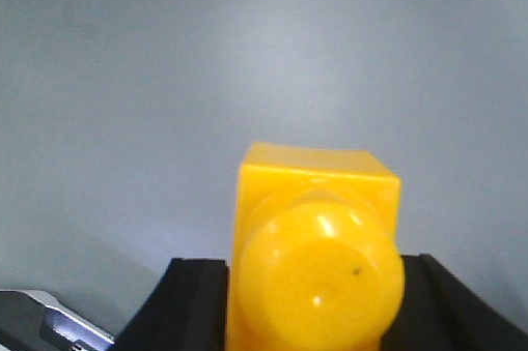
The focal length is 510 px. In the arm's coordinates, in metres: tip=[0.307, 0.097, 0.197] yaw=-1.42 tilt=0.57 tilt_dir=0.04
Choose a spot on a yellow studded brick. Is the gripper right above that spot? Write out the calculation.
Yellow studded brick: pixel (316, 227)
Going straight down, the gripper lands at: (299, 287)
Error right in the picture ≈ 0.000 m
Error up in the picture ≈ 0.013 m
Picture right, in the arm's axes = (cos(yaw), sin(yaw)) = (cos(-1.42), sin(-1.42)) = (0.150, -0.989)
Picture up, in the arm's axes = (-sin(yaw), cos(yaw)) = (0.989, 0.150)
Move = error right × picture right + error up × picture up = 0.000 × (0.150, -0.989) + 0.013 × (0.989, 0.150) = (0.013, 0.002) m
Target = tip + move = (0.307, 0.097) + (0.013, 0.002) = (0.320, 0.099) m
Distance to move = √(0.013² + 0.002²) = 0.013 m
Lined up (within 0.02 m)? 0.013 < 0.02, so yes
